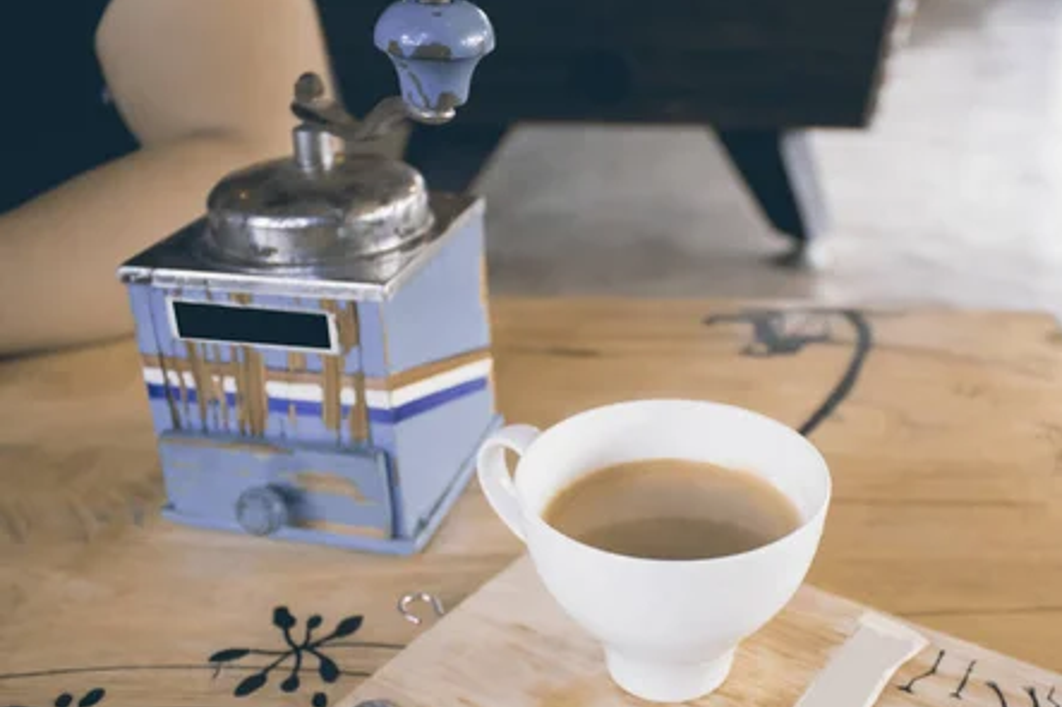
Input: When you look at this photo, can you tell me which of the two, the white coffee cup or the vintage coffee grinder, is positioned farther away from the camera that took it?
Options: the vintage coffee grinder | the white coffee cup
Output: the vintage coffee grinder
Input: Say how far the white coffee cup at <650, 593> is from the vintage coffee grinder at <327, 322>.
Options: 18.3 centimetres | 9.0 centimetres
Output: 18.3 centimetres
Input: How far is the point at <192, 540> from where the picture was taken?
Options: 33.4 centimetres | 48.1 centimetres | 69.1 centimetres | 23.2 centimetres
Output: 69.1 centimetres
Input: Camera-to-point at <653, 365> range?
Options: 126.6 centimetres | 57.2 centimetres | 85.1 centimetres | 188.2 centimetres
Output: 85.1 centimetres
Input: Find the depth of the point at <674, 468>.
Options: 28.7 centimetres | 62.2 centimetres
Output: 62.2 centimetres
Input: Estimate the distance from the camera to the point at <209, 365>.
Options: 20.2 centimetres | 67.6 centimetres | 36.9 centimetres
Output: 67.6 centimetres
Input: How far from the point at <209, 365> is the point at <653, 365>?
Options: 7.1 centimetres | 12.9 centimetres | 23.2 centimetres | 41.9 centimetres
Output: 23.2 centimetres
Input: What's the length of the vector from the point at <192, 540> to the point at <674, 468>?
Options: 28.9 centimetres | 19.2 centimetres | 43.3 centimetres | 12.8 centimetres
Output: 19.2 centimetres
